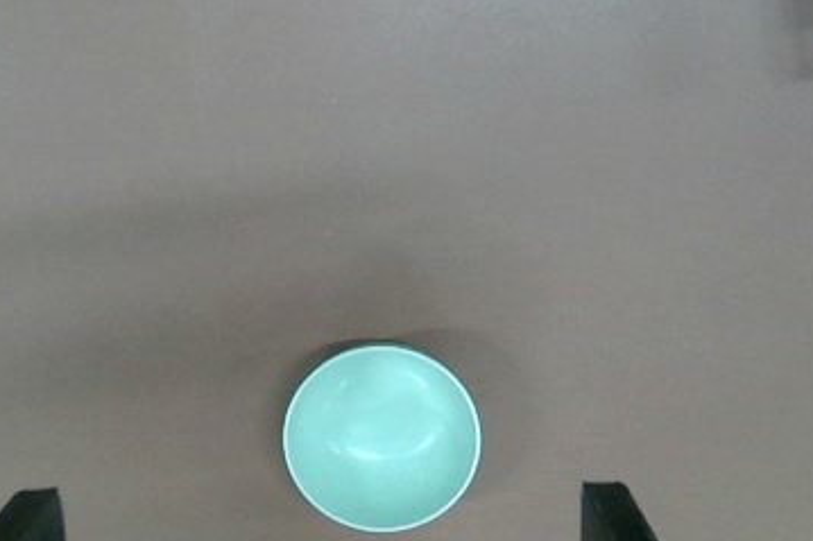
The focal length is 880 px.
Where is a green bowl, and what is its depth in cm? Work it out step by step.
Pixel: (383, 428)
Edge pixels: (284, 438), (478, 438)
Span in pixels = 478 - 284 = 194 px
True span ~ 13.7 cm
Depth = focal length * true span / span in pixels = 880 * 13.7 / 194 = 62.1 cm
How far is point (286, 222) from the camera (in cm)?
63.0
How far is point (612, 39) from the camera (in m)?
0.603
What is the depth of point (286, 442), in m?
0.609
